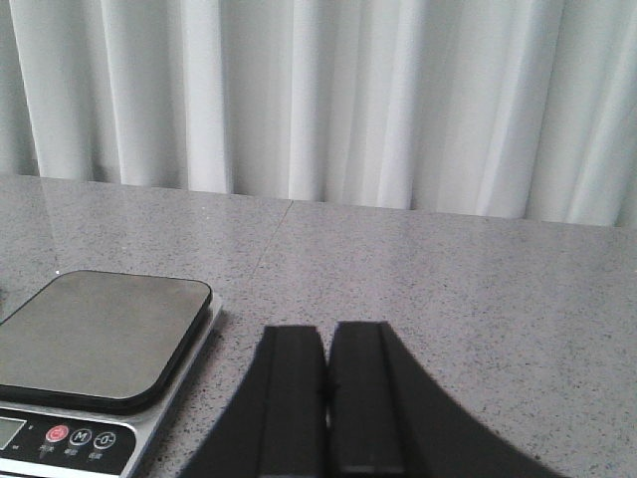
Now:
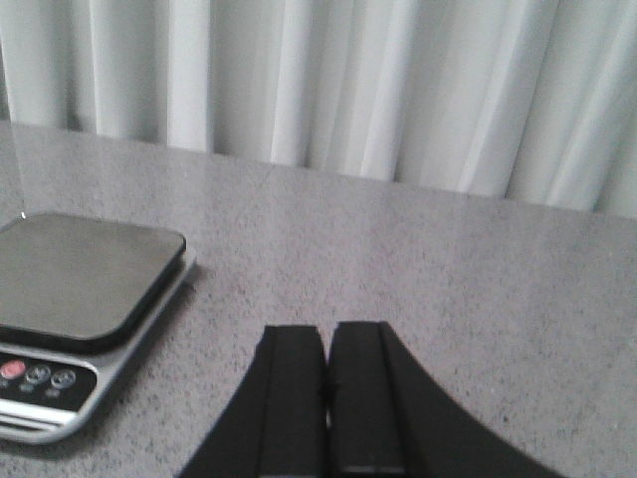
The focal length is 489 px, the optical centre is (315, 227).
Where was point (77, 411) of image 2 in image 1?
[119, 473]
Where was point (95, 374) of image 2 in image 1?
[133, 434]
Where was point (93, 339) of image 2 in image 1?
[129, 399]
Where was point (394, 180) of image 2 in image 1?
[411, 208]
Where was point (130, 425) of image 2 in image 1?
out of view
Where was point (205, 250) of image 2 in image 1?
[230, 295]
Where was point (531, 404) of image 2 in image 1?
[563, 439]
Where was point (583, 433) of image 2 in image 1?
[617, 466]
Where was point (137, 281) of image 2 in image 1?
[168, 336]
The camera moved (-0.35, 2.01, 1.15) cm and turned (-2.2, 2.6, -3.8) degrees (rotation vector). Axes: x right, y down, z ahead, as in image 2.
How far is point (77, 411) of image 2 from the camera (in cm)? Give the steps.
Match in image 1: (119, 473)
Lens distortion: small
With the camera's turn undone = (119, 473) rotated by (2.2, -2.6, 3.8) degrees = (81, 440)
Parallax in y = 440 − 411 = 29 px
Pixels from centre = 440 − 227 = 213 px
Depth = (focal length × move down − pixels from centre × move ahead) / parallax = (489 × 2.01 − 213 × 1.15) / 29 = (982.89 − 244.95) / 29 = 737.94 / 29 = 25.4 cm
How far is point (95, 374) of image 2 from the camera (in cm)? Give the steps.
Match in image 1: (133, 434)
Lens distortion: small
With the camera's turn undone = (133, 434) rotated by (2.2, -2.6, 3.8) degrees = (97, 403)
Parallax in y = 403 − 374 = 29 px
Pixels from centre = 403 − 227 = 176 px
Depth = (focal length × move down − pixels from centre × move ahead) / parallax = (489 × 2.01 − 176 × 1.15) / 29 = (982.89 − 202.4) / 29 = 780.49 / 29 = 26.9 cm
